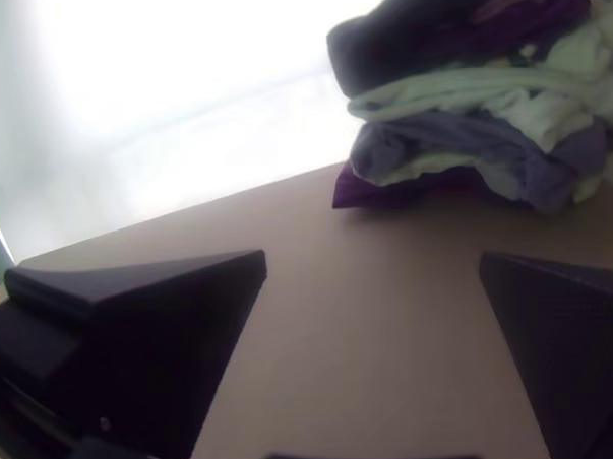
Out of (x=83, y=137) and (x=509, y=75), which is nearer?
(x=509, y=75)

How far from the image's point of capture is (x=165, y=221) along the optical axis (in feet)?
1.96

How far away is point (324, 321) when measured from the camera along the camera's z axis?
0.912 ft

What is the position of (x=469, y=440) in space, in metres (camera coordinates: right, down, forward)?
(0.080, 0.122, 0.153)

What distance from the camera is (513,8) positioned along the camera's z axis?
0.19 meters

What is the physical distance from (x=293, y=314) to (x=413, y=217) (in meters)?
0.16

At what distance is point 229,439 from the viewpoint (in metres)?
0.21

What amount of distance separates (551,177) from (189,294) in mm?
255

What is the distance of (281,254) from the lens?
0.39 meters

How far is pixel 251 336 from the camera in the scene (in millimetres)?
290

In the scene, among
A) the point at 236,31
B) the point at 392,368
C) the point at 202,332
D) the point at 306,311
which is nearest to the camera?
the point at 202,332

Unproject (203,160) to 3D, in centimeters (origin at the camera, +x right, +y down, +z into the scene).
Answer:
(-23.0, -14.3, 74.1)

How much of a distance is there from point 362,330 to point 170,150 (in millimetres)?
640

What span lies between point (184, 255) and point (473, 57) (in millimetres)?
418

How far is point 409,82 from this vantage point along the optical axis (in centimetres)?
26.7

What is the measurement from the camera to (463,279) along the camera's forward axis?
257 millimetres

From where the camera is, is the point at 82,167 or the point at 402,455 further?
the point at 82,167

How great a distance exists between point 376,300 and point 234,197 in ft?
1.22

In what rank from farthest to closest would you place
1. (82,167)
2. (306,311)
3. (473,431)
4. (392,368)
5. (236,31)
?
1. (82,167)
2. (236,31)
3. (306,311)
4. (392,368)
5. (473,431)

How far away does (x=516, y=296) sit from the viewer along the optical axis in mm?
77

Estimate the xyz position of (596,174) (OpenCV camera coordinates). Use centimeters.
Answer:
(23.4, -3.7, 21.1)

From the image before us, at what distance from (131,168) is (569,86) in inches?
33.45

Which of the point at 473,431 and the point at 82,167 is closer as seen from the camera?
the point at 473,431
